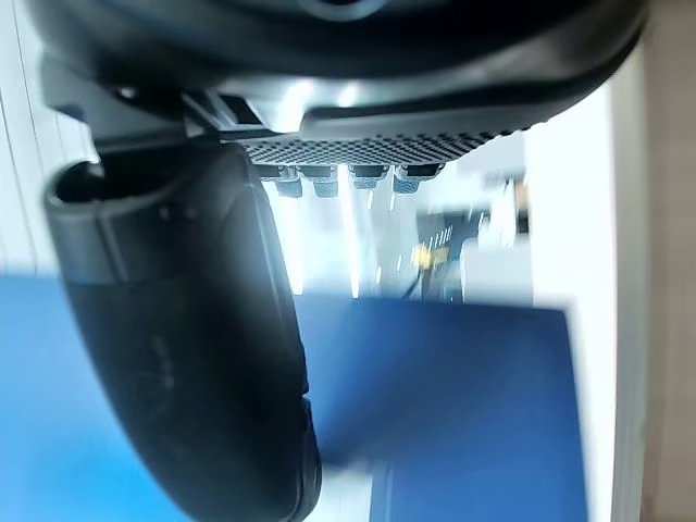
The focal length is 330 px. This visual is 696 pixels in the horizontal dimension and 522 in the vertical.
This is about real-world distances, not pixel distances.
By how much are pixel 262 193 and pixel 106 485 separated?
4.71 inches

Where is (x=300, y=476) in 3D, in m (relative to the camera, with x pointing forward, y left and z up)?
(0.084, 0.014, -0.055)

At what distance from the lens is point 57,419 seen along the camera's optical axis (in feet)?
0.407

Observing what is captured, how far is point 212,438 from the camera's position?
6.2 cm

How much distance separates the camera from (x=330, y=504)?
0.337 feet

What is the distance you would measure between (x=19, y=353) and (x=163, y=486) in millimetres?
130

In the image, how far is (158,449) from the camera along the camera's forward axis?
6.2 centimetres

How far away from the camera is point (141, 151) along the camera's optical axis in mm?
49

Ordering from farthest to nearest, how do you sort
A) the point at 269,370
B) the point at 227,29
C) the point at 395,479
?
the point at 395,479 → the point at 269,370 → the point at 227,29

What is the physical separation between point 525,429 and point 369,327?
5.4 centimetres

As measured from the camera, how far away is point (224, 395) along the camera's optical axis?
0.192 ft

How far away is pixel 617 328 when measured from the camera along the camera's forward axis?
0.189 m

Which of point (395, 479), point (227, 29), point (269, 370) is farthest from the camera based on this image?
point (395, 479)

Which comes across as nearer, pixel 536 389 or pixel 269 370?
pixel 269 370

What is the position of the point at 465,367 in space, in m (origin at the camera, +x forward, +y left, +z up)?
(0.105, -0.036, -0.033)

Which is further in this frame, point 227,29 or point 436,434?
point 436,434

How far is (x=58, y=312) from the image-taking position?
0.155 metres

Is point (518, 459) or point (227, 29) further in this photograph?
point (518, 459)

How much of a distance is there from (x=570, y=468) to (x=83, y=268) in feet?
0.373

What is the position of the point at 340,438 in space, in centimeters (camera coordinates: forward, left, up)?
(9.1, 0.4, -4.9)

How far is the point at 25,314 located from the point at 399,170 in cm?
18.7

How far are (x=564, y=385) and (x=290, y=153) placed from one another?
0.097m

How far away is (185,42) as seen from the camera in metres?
0.041
